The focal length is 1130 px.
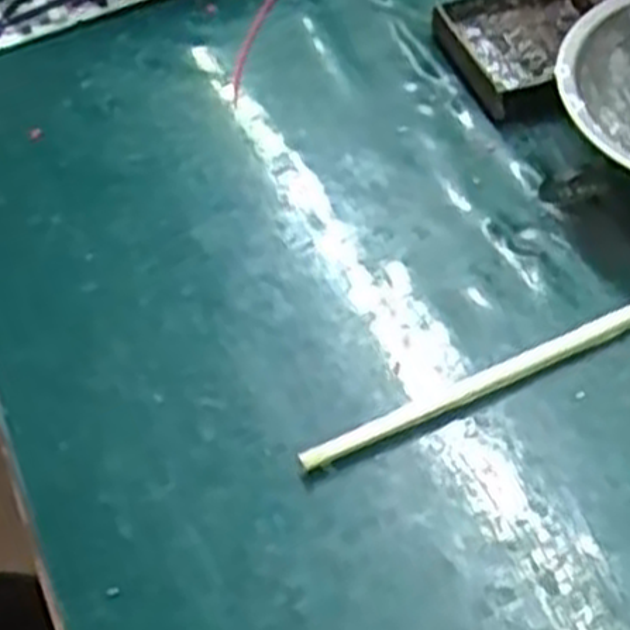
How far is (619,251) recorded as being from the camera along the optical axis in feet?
1.247

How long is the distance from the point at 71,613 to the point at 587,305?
0.183 metres

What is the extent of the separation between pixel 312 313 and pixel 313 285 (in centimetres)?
1.3

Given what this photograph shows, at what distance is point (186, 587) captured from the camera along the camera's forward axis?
31.3 cm

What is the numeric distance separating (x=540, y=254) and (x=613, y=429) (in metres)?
0.075

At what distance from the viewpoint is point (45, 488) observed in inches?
13.38

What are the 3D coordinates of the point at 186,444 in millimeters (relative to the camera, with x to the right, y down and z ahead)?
(-38, 39, 344)

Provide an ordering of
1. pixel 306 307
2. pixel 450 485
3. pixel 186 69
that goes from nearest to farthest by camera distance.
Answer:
1. pixel 450 485
2. pixel 306 307
3. pixel 186 69

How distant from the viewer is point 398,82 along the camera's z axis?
0.454 metres

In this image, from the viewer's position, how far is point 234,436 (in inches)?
13.71

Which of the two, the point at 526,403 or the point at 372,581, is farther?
the point at 526,403

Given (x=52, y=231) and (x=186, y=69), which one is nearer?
(x=52, y=231)

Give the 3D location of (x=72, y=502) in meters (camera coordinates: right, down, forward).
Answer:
(-0.069, 0.054, 0.336)

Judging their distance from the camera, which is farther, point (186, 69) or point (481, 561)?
point (186, 69)

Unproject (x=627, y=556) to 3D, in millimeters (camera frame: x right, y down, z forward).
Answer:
(87, 67, 307)

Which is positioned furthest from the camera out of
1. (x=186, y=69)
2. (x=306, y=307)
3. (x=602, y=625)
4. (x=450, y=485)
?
(x=186, y=69)

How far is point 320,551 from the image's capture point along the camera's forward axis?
316mm

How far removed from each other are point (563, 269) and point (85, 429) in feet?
0.535

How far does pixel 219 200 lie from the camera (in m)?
0.416

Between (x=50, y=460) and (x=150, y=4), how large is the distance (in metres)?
0.238

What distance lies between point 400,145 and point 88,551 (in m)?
0.190

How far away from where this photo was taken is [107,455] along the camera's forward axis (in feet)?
1.125

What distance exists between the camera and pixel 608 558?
0.307 m
